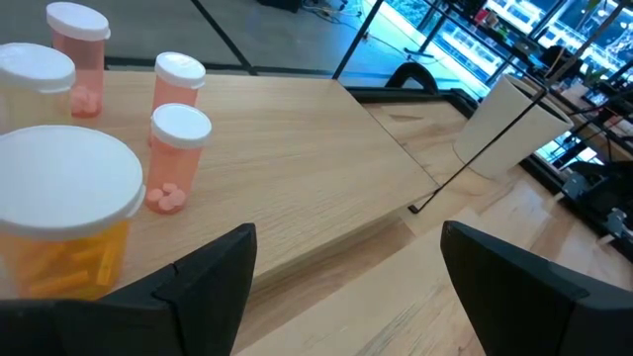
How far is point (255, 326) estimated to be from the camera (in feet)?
0.695

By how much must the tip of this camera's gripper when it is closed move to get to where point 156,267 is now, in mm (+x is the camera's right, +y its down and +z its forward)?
(-92, 25, 51)

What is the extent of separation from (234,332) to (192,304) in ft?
0.097

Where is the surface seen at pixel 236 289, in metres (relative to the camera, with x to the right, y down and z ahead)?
(-0.023, 0.030, 0.089)

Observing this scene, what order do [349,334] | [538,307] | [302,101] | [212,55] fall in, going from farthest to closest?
[212,55], [302,101], [349,334], [538,307]

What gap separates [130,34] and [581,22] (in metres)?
3.940

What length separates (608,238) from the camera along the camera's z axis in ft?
1.909

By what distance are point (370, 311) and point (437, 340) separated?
6.5 centimetres

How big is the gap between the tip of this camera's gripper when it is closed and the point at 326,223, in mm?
130

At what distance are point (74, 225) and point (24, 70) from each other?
0.087 meters

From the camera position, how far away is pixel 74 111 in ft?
0.649

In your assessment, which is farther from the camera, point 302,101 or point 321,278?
point 302,101

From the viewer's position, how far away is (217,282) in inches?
2.98

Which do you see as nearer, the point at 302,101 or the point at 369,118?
the point at 302,101

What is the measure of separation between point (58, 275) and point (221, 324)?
0.066m

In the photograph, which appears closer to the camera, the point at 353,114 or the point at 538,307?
the point at 538,307

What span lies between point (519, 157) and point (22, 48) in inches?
23.84

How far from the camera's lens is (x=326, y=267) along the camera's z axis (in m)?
0.272

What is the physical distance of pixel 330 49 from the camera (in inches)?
121.40

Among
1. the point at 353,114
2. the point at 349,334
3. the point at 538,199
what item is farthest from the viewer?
the point at 538,199

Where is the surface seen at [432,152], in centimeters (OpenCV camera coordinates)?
(19.2, -4.8, 54.2)

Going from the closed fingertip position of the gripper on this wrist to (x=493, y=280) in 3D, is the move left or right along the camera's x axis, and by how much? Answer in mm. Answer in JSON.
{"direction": "right", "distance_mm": 33}

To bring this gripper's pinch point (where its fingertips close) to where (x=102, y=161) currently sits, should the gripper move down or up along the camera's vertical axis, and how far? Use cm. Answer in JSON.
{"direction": "up", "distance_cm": 2.5}

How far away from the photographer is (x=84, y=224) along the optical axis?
88 millimetres

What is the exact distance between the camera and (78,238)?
9.0cm

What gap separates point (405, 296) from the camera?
287 millimetres

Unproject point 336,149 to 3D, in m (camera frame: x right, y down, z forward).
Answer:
(0.017, -0.031, 0.318)
